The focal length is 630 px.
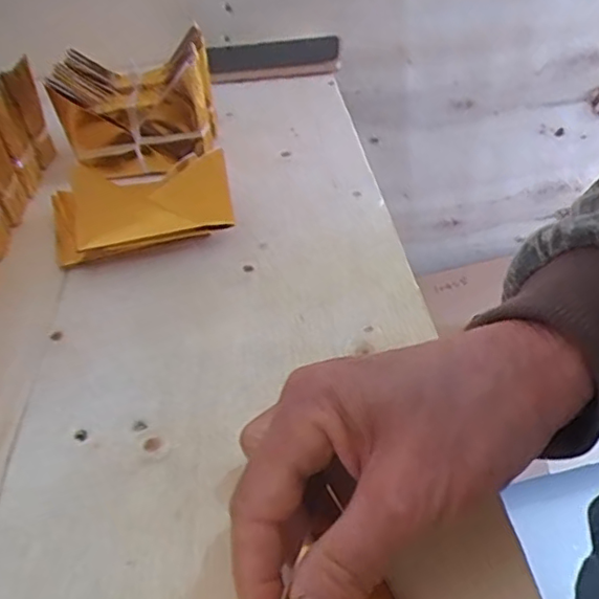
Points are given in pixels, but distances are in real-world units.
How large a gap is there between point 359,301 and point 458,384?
5.72 inches

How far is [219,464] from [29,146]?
0.316 m

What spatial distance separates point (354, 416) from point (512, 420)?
0.151 feet

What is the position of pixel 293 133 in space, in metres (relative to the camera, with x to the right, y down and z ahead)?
(-0.005, -0.132, 0.499)

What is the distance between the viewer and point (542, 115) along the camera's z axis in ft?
2.500

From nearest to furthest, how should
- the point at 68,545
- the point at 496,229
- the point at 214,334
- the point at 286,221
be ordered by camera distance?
the point at 68,545 < the point at 214,334 < the point at 286,221 < the point at 496,229

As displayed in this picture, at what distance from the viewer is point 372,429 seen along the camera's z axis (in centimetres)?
18.9

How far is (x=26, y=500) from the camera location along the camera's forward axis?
10.19 inches

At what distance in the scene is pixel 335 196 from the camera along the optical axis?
16.50 inches

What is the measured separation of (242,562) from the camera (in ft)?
0.633

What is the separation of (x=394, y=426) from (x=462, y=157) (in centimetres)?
66.6

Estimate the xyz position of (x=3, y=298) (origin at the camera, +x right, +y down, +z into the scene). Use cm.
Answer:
(-17.3, 0.0, 36.6)

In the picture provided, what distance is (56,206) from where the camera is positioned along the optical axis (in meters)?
0.419

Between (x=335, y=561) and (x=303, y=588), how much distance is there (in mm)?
13

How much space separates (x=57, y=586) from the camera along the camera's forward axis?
0.231 metres

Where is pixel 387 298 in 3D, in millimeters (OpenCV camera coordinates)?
(46, 0, 327)

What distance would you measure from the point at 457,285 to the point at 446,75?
264 millimetres

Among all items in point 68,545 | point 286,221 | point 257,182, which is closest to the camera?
point 68,545

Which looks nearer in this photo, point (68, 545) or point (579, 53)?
point (68, 545)

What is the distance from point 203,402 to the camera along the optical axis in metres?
0.291

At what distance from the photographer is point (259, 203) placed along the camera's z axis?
16.14 inches

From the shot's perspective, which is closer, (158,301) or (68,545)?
(68,545)

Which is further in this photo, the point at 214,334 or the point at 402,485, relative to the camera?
the point at 214,334
